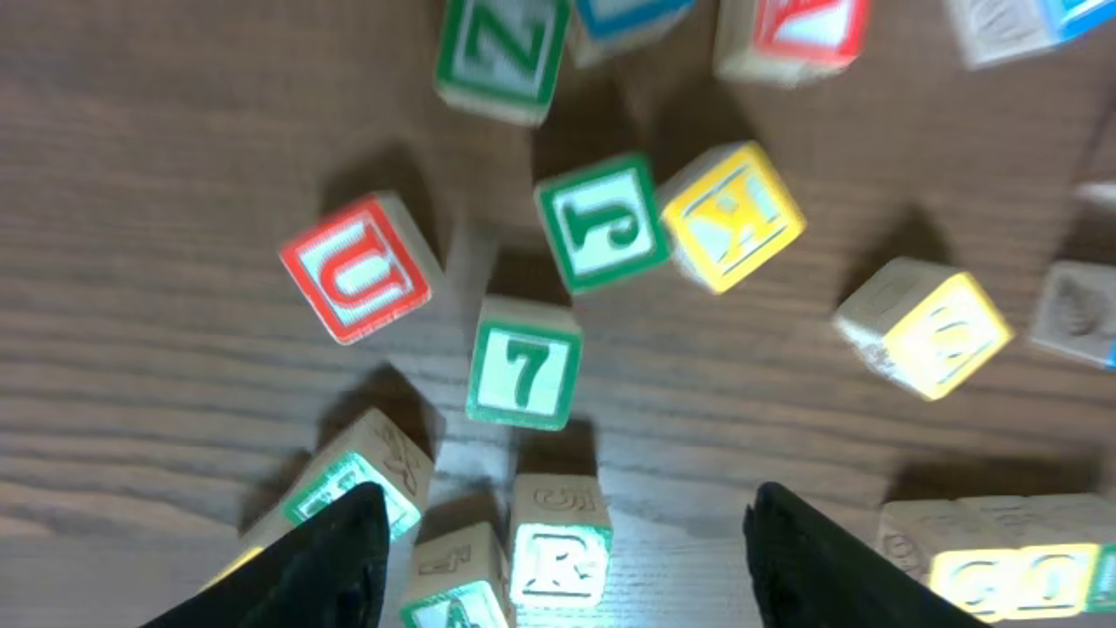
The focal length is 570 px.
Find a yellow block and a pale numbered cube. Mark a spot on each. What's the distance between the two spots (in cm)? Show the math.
Yellow block: pixel (951, 332), depth: about 17.0 cm
Pale numbered cube: pixel (605, 234), depth: about 15.4 cm
Gap across the image: about 10.9 cm
Depth gap = 17.0 - 15.4 = 1.6 cm
Total distance = sqrt(gap across the image^2 + depth gap^2) = sqrt(10.9^2 + 1.6^2) = 11.0 cm
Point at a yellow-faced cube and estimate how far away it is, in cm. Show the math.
Pixel: (734, 220)
Opposite edges: (677, 247), (779, 179)
Size in pixels = sqrt((779 - 677)^2 + (247 - 179)^2) = 123 px
Physical size: about 3.3 cm
Depth = focal length * physical size / size in pixels = 570 * 3.3 / 123 = 15.3 cm
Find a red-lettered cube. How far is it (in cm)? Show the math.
Pixel: (361, 262)
Opposite edges: (333, 217), (394, 318)
Size in pixels = sqrt((394 - 333)^2 + (318 - 217)^2) = 118 px
Physical size: about 3.1 cm
Depth = focal length * physical size / size in pixels = 570 * 3.1 / 118 = 15.0 cm
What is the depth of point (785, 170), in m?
0.185
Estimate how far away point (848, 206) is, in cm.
18.9
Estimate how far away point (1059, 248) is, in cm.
20.0
